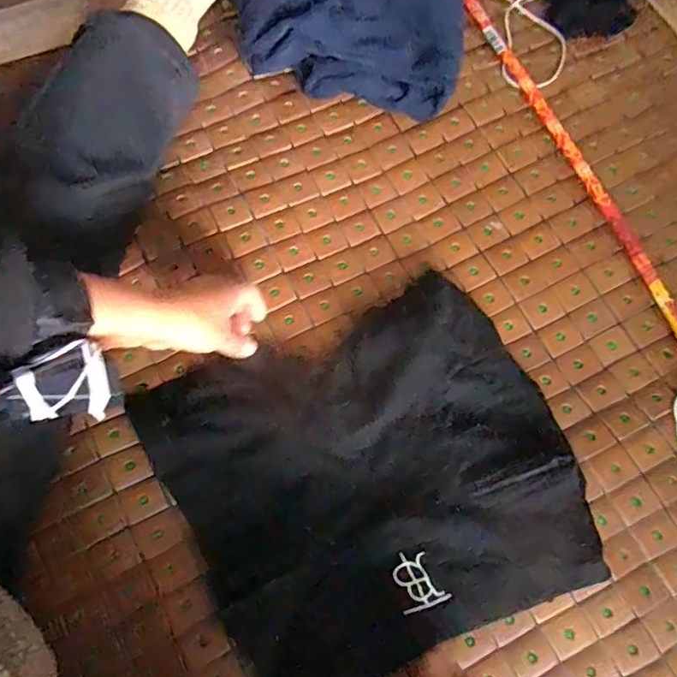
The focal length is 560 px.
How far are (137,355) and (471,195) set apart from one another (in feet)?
1.240

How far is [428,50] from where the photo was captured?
1.921ft

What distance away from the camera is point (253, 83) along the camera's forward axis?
63.2cm

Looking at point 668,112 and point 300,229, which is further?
point 668,112

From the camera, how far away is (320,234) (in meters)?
0.583

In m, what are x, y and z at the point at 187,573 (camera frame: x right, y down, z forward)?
(-0.126, 0.196, 0.448)

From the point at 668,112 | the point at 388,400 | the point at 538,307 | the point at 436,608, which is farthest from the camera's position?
the point at 668,112

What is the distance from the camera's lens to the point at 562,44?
2.281ft

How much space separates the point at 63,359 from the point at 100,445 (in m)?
0.167

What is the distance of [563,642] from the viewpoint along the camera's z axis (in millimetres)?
453

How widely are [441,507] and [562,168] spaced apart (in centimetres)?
38.3

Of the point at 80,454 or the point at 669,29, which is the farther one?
the point at 669,29

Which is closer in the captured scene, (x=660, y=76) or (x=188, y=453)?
(x=188, y=453)

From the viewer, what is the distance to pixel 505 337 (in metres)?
0.556

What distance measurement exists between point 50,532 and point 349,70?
0.519 m

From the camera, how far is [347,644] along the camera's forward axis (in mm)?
429

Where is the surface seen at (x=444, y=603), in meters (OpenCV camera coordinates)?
(0.084, 0.213, 0.443)

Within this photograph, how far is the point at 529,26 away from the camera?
70.6 centimetres

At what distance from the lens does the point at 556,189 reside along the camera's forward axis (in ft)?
2.012

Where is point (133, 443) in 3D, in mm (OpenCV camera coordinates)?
(-183, 95, 484)

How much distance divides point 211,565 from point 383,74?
0.497m

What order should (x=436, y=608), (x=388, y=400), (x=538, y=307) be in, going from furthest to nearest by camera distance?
1. (x=538, y=307)
2. (x=388, y=400)
3. (x=436, y=608)

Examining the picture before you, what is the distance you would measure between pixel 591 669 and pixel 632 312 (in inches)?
12.70
